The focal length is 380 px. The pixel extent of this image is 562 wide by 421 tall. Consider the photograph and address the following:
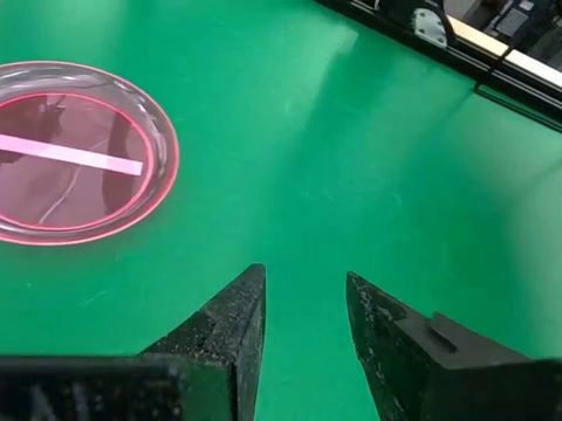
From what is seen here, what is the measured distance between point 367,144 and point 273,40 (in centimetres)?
16.5

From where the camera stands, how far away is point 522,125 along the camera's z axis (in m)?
0.52

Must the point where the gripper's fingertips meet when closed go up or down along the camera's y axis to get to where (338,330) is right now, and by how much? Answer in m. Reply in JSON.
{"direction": "down", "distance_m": 0.061}

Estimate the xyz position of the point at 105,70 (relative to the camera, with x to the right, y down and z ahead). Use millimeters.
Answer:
(-149, -119, 318)

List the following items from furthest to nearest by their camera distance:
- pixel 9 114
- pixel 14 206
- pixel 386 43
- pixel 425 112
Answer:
pixel 386 43
pixel 425 112
pixel 9 114
pixel 14 206

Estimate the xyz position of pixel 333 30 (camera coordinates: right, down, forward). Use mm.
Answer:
(66, -229, 489)

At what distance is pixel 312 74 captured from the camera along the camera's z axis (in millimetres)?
418

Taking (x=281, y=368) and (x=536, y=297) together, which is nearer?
(x=281, y=368)

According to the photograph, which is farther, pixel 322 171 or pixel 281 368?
pixel 322 171

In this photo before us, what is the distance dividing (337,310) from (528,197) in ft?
0.97

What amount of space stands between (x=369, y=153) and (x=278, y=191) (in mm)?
118

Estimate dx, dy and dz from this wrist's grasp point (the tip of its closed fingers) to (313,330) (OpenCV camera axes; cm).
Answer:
(1.5, 5.9, 14.2)

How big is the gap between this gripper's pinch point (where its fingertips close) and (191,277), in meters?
0.15

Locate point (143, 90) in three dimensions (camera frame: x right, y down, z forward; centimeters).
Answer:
(-11.7, -10.2, 31.9)

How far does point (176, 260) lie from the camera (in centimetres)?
24.5

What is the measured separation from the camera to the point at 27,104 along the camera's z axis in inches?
10.56

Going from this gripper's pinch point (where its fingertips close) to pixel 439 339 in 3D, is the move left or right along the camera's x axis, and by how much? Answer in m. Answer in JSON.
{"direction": "right", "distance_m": 0.021}

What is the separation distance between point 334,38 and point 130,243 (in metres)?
0.38

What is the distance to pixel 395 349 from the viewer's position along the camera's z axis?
0.07m

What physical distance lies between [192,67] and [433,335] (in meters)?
0.35

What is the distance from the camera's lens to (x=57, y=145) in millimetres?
259

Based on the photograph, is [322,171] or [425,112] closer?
[322,171]

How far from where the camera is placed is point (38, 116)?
0.27 meters

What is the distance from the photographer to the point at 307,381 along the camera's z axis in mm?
231

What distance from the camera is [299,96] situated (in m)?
0.39

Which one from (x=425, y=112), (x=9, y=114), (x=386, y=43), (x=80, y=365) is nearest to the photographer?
(x=80, y=365)
